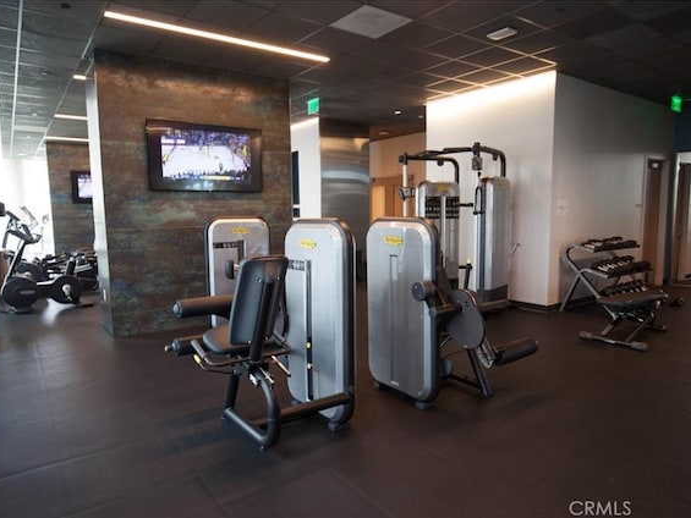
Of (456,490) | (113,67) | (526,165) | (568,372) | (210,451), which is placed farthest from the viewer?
(526,165)

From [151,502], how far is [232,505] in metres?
0.38

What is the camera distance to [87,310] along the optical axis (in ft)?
22.0

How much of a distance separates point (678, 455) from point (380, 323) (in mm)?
1877

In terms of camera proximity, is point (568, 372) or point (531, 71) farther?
point (531, 71)

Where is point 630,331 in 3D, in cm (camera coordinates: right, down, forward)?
(313, 80, 501)

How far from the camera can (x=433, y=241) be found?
9.58 ft

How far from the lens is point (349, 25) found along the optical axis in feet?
14.0

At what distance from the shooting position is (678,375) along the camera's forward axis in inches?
145

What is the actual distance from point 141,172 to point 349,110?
4.01 m

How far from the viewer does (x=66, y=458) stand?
8.49 ft

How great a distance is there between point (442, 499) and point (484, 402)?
123cm

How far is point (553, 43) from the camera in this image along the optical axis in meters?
4.74

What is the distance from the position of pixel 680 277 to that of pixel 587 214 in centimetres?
345

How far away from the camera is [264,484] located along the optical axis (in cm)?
228

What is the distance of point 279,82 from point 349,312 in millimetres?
4307

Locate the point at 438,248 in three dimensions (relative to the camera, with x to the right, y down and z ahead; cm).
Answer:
(59, -7, 294)

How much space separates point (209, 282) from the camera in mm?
4527

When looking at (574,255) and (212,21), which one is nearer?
(212,21)

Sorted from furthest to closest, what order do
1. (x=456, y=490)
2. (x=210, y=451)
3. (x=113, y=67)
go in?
(x=113, y=67) > (x=210, y=451) > (x=456, y=490)

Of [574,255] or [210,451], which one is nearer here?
[210,451]

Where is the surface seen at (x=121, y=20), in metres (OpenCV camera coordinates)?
(-1.98, -2.12, 4.18)

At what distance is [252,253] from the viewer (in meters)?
4.82
